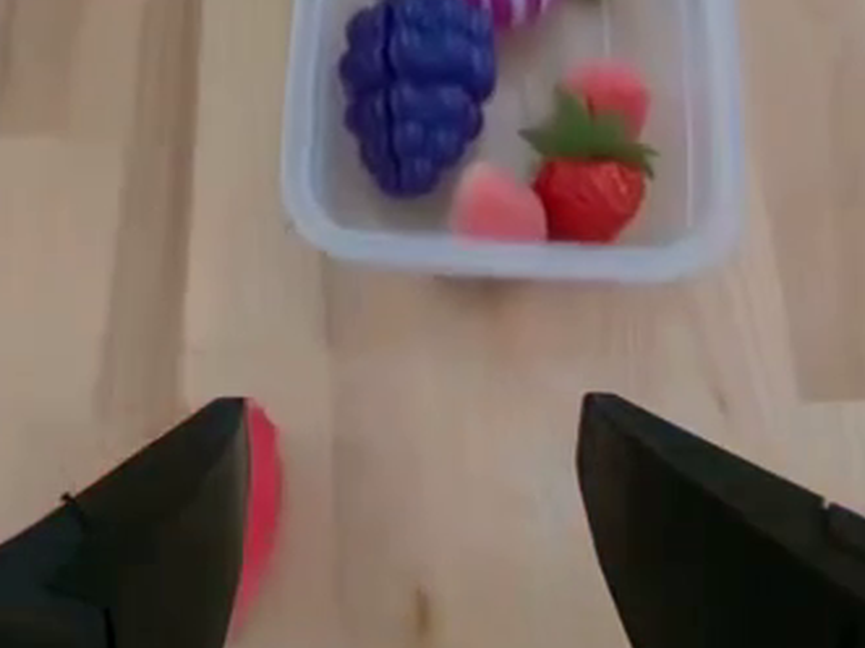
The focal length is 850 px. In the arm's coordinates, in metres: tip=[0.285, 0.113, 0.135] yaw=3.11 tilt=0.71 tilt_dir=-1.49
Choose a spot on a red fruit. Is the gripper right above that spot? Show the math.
Red fruit: at (607, 84)
Spot straight below the gripper: (411, 519)
Offset right in the image ≈ 0.063 m
Offset up in the image ≈ 0.125 m
Image right, in the arm's axes = (cos(yaw), sin(yaw)) = (cos(3.11), sin(3.11)) = (-1.000, 0.032)
Image up, in the arm's axes = (-sin(yaw), cos(yaw)) = (-0.032, -1.000)
Move = offset right × image right + offset up × image up = 0.063 × (-1.000, 0.032) + 0.125 × (-0.032, -1.000) = (-0.067, -0.123) m
New position = tip + move = (0.285, 0.113) + (-0.067, -0.123) = (0.218, -0.010) m
Length of the move = √((-0.067)² + (-0.123)²) = 0.140 m
Lined up (within 0.02 m)? 0.140 ≥ 0.02, so no
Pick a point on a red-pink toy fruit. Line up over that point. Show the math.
Red-pink toy fruit: at (497, 212)
Spot straight below the gripper: (411, 519)
Offset right in the image ≈ 0.027 m
Offset up in the image ≈ 0.083 m
Image right, in the arm's axes = (cos(yaw), sin(yaw)) = (cos(3.11), sin(3.11)) = (-1.000, 0.032)
Image up, in the arm's axes = (-sin(yaw), cos(yaw)) = (-0.032, -1.000)
Move = offset right × image right + offset up × image up = 0.027 × (-1.000, 0.032) + 0.083 × (-0.032, -1.000) = (-0.030, -0.082) m
New position = tip + move = (0.285, 0.113) + (-0.030, -0.082) = (0.255, 0.031) m
Length of the move = √((-0.030)² + (-0.082)²) = 0.087 m
Lined up before the move (within 0.02 m)? 0.087 ≥ 0.02, so no
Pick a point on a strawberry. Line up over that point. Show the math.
Strawberry: at (597, 163)
Spot straight below the gripper: (411, 519)
Offset right in the image ≈ 0.057 m
Offset up in the image ≈ 0.099 m
Image right, in the arm's axes = (cos(yaw), sin(yaw)) = (cos(3.11), sin(3.11)) = (-1.000, 0.032)
Image up, in the arm's axes = (-sin(yaw), cos(yaw)) = (-0.032, -1.000)
Move = offset right × image right + offset up × image up = 0.057 × (-1.000, 0.032) + 0.099 × (-0.032, -1.000) = (-0.060, -0.097) m
New position = tip + move = (0.285, 0.113) + (-0.060, -0.097) = (0.225, 0.016) m
Length of the move = √((-0.060)² + (-0.097)²) = 0.114 m
Lined up before the move (within 0.02 m)? 0.114 ≥ 0.02, so no
